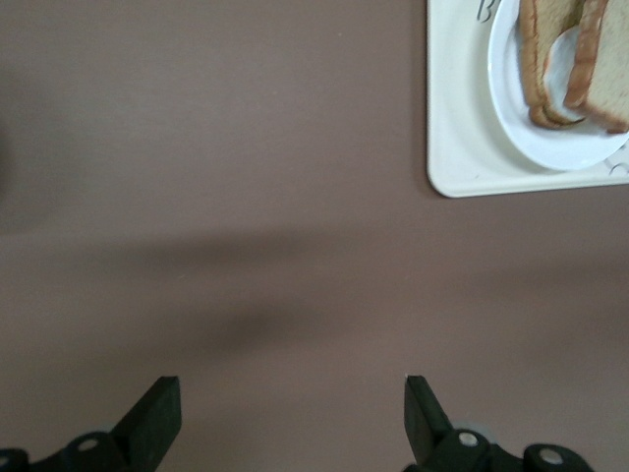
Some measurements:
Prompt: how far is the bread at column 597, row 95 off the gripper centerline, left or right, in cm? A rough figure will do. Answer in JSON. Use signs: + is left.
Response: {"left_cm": -29}

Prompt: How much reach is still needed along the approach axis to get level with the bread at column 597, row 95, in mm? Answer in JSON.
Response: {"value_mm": 239}

